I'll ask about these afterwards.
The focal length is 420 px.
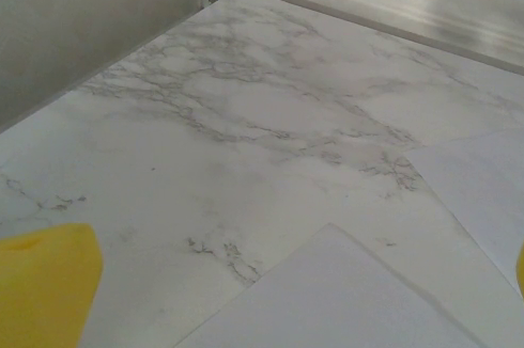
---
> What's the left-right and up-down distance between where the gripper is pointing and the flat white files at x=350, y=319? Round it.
0.02 m to the right and 0.11 m down to line up with the flat white files at x=350, y=319.
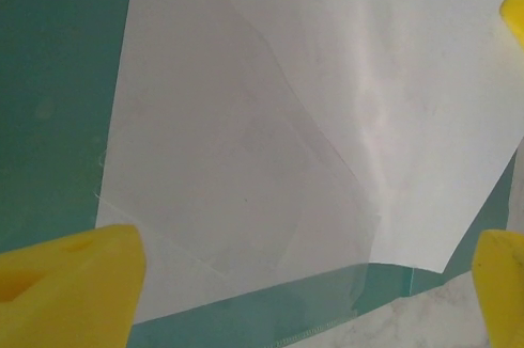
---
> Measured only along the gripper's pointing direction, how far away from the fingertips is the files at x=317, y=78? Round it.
0.11 m along the approach axis.
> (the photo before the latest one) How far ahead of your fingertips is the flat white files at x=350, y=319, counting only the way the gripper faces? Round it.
About 0.06 m, forward only.
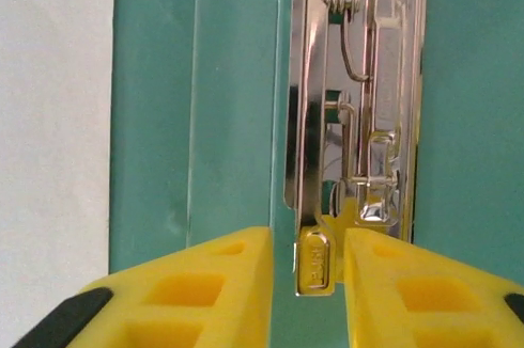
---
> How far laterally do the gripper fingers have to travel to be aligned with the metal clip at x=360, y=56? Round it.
From here, 0.01 m to the right.
